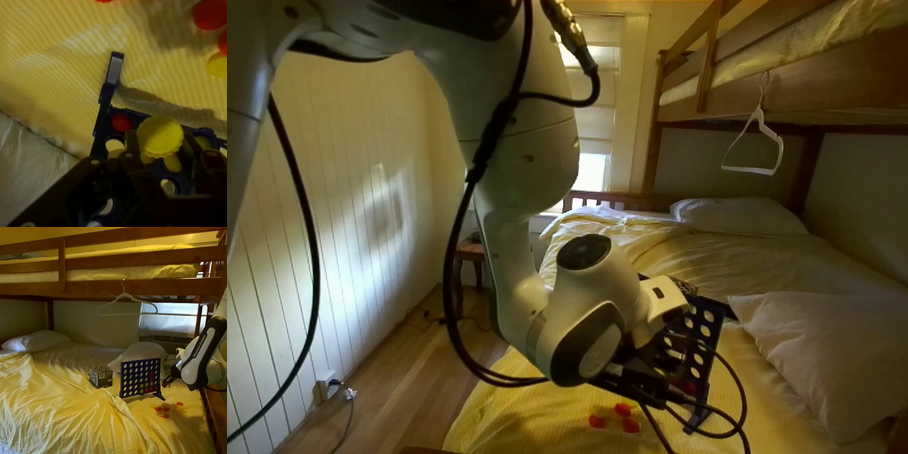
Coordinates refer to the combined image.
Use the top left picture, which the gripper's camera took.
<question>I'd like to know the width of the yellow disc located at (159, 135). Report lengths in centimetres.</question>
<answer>~3.0 centimetres.</answer>
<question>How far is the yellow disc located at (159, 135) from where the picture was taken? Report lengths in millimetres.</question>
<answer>~147 millimetres.</answer>
